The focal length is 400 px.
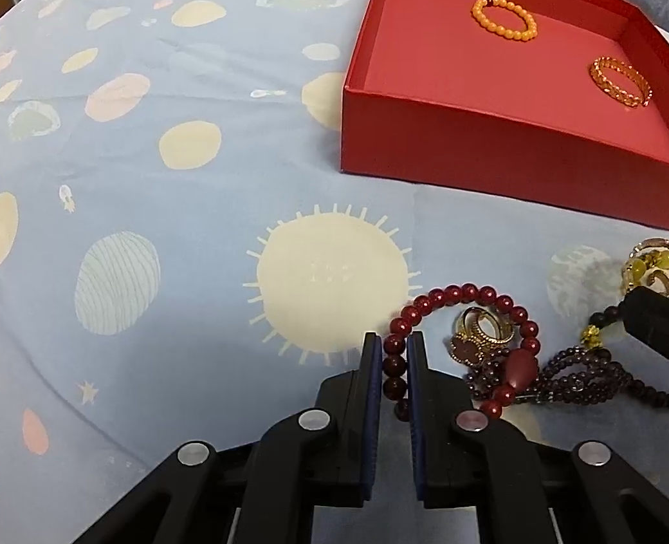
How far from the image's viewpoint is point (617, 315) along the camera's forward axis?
0.144 metres

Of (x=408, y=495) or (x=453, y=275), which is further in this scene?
(x=453, y=275)

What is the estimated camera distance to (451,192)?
0.177 meters

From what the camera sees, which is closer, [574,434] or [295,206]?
[574,434]

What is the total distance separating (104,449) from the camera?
0.406ft

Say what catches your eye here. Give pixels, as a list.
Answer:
- red bead bracelet (457,299)

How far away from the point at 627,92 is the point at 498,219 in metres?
0.199

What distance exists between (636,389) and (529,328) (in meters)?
0.063

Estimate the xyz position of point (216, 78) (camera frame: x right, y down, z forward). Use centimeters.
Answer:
(-7.6, -11.5, 21.4)

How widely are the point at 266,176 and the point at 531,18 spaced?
267mm

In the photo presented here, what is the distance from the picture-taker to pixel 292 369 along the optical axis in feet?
0.467

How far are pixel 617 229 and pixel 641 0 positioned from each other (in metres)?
0.906

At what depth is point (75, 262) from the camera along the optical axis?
158mm

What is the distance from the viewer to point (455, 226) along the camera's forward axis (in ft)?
0.555

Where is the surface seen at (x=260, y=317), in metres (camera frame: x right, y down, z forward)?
(-0.029, 0.017, 0.151)

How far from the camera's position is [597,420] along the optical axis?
12.9 centimetres

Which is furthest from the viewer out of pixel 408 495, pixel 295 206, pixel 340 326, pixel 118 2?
pixel 118 2

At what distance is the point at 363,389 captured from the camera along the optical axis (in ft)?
0.309
